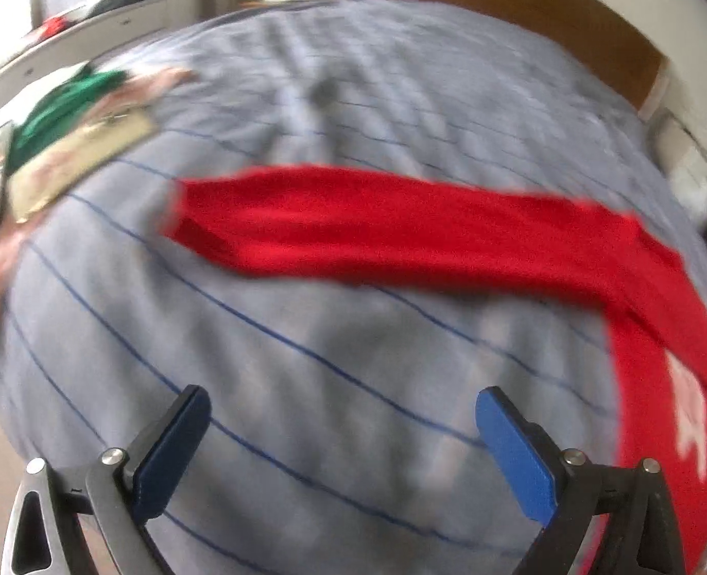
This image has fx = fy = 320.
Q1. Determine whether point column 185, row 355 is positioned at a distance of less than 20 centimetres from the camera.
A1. Yes

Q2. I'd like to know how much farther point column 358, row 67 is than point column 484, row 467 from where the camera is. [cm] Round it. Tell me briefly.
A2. It's 21 centimetres deeper.

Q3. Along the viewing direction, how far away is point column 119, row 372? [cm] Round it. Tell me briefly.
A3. Its depth is about 11 centimetres.

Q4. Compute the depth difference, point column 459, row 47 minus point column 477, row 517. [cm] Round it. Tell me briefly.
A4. Looks like 51 centimetres.

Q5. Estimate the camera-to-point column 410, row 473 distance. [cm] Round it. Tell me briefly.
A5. Point column 410, row 473 sits about 11 centimetres away.

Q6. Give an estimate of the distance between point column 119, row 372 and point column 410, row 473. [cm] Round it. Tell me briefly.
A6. roughly 13 centimetres

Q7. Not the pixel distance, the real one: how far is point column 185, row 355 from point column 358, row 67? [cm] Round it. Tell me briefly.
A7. They're about 38 centimetres apart.

